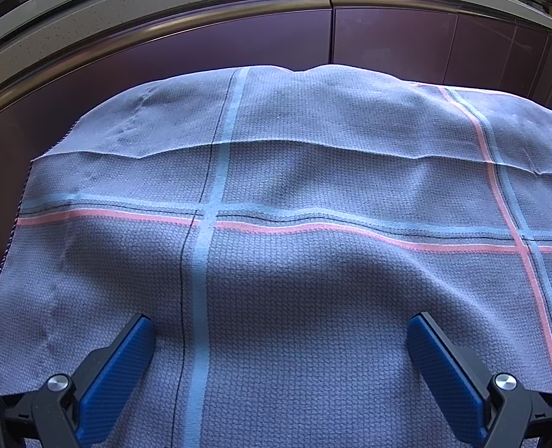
(1) Which lies at a shorter distance from the camera: the point at (221, 183) or the point at (511, 417)?
Solution: point at (511, 417)
(2) Less than 2 inches between the lens and the point at (436, 423)?
Solution: no
(3) Okay, how far behind the point at (492, 246) does the point at (533, 135) sit? [inches] Digits only.
Solution: 1.8
(4) Checking: how far is the point at (425, 282) from my camera right now? [inches] Digits only.
Solution: 4.4
